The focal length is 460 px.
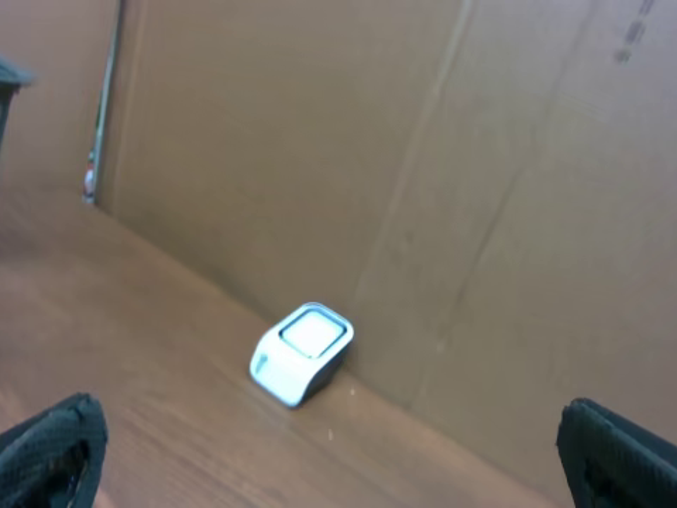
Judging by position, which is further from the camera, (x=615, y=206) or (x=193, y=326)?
(x=193, y=326)

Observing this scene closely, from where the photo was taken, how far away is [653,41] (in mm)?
462

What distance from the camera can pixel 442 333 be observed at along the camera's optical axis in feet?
2.06

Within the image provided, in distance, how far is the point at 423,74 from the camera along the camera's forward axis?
1.965 ft

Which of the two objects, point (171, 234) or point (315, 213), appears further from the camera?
point (171, 234)

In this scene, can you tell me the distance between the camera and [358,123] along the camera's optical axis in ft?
2.17

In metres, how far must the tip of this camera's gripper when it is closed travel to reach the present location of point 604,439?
0.05

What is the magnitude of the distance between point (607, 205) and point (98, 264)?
29.71 inches

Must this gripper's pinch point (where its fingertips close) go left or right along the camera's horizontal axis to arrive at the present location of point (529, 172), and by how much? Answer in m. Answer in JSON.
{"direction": "right", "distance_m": 0.227}

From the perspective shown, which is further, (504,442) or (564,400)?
(504,442)

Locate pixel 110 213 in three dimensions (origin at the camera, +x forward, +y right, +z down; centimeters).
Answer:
(105.4, -52.4, -9.3)

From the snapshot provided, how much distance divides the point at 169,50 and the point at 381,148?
0.51 m

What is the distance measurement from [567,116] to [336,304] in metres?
0.41

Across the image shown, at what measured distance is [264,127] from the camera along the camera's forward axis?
761 mm

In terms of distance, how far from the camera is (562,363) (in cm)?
54.7

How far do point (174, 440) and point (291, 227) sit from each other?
1.225 ft

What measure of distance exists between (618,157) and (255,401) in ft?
1.68

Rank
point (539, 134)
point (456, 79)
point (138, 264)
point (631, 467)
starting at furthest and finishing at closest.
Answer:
point (138, 264), point (456, 79), point (539, 134), point (631, 467)

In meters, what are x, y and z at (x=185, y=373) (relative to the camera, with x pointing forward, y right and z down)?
(0.591, -0.197, 0.153)

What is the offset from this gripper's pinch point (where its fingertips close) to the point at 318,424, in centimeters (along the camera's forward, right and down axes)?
(48.5, -2.6, 18.1)

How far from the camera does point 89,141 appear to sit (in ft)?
3.54

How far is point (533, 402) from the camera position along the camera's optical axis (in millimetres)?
570

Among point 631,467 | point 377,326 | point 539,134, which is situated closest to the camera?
point 631,467

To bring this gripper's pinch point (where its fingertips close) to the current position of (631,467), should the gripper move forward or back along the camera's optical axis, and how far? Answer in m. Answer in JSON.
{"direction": "back", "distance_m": 0.023}

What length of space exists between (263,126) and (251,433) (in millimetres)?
481

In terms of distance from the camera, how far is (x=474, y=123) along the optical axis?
1.869 ft

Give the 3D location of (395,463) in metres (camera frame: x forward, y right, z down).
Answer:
(0.560, 0.070, 0.257)
